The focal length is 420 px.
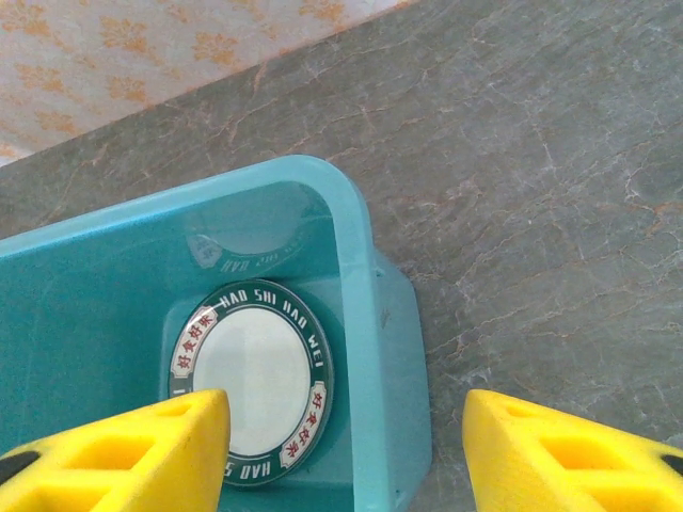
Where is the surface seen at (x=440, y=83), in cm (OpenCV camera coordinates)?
(8.9, -16.0, 39.3)

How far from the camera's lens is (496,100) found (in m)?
0.367

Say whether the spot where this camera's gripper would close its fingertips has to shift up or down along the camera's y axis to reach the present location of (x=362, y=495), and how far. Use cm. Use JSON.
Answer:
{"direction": "down", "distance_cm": 6.0}

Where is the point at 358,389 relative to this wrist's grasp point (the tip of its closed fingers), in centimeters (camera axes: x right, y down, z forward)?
(0.5, 2.2, 7.9)

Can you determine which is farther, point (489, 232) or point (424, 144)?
point (424, 144)

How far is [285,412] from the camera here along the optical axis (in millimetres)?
366

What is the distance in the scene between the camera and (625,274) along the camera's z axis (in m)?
0.298

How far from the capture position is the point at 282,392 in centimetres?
37.4

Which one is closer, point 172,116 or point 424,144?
point 424,144

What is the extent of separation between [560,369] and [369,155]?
24.7cm

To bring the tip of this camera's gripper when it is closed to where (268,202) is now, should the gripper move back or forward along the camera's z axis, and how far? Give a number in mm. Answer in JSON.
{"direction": "forward", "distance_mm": 141}

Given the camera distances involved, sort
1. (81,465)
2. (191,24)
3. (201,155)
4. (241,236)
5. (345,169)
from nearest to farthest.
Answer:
(81,465), (241,236), (345,169), (191,24), (201,155)

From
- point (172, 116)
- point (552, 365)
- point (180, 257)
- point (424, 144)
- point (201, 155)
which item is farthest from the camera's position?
point (172, 116)

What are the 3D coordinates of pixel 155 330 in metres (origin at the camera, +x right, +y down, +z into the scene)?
(-0.205, 0.084, 0.447)

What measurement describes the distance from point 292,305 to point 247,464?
14.4 centimetres

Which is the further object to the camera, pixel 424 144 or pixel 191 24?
pixel 191 24

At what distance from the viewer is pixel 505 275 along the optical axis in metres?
0.332

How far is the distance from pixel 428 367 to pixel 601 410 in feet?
0.404

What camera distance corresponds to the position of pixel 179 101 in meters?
0.542

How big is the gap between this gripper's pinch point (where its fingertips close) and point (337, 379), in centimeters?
27.9

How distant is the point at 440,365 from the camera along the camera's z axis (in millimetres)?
337

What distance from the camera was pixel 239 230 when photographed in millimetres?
274

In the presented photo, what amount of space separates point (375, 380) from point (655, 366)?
0.746ft

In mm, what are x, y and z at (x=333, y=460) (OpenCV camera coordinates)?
(-10, 175, 349)

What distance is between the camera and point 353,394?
173mm

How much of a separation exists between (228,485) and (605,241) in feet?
1.214

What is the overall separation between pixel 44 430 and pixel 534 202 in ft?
1.449
